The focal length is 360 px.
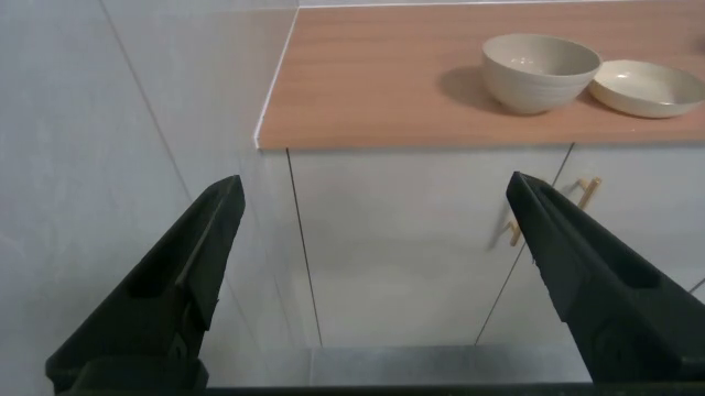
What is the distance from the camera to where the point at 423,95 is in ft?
1.76

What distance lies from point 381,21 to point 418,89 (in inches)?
12.71

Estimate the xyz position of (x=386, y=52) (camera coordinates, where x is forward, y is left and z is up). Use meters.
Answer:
(0.664, -0.061, 0.281)

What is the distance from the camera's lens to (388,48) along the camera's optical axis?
67.7 centimetres

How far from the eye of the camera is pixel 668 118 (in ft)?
1.57

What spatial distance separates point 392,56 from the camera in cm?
65.8

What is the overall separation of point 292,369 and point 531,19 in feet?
3.01

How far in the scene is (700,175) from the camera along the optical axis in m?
0.48

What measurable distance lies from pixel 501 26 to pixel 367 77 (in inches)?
15.38

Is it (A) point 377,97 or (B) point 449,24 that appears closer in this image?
(A) point 377,97

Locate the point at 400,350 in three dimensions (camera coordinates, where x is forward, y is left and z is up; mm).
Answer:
(1000, -132, -412)

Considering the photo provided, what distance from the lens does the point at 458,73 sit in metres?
0.60

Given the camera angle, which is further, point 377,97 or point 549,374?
point 549,374

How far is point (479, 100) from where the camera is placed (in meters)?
0.53

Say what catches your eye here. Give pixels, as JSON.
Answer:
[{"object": "bowl", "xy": [540, 72]}]

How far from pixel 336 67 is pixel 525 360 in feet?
3.02

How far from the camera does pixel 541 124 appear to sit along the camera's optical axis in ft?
1.54

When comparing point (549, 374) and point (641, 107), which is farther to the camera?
point (549, 374)
